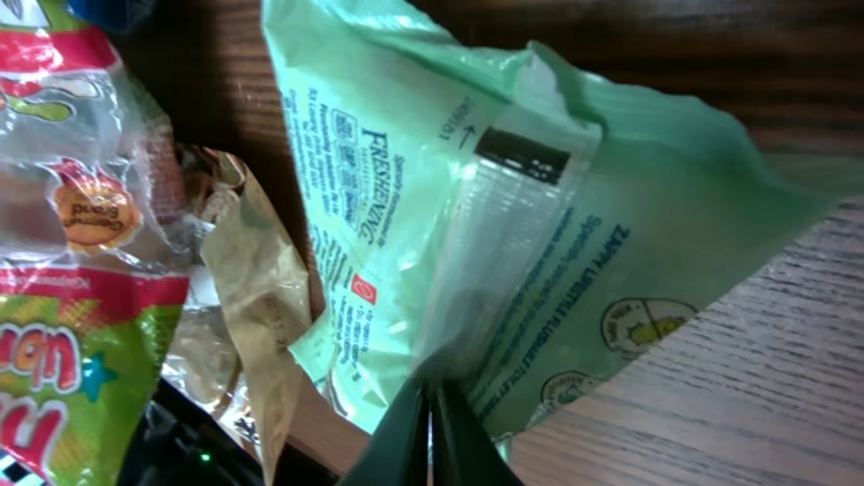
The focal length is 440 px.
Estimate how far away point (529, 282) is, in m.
0.068
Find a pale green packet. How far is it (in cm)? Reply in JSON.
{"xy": [547, 203], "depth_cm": 5.8}
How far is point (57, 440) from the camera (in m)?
0.111
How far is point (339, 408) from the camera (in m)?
0.111
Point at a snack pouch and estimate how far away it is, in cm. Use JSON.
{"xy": [95, 228], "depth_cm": 12.5}
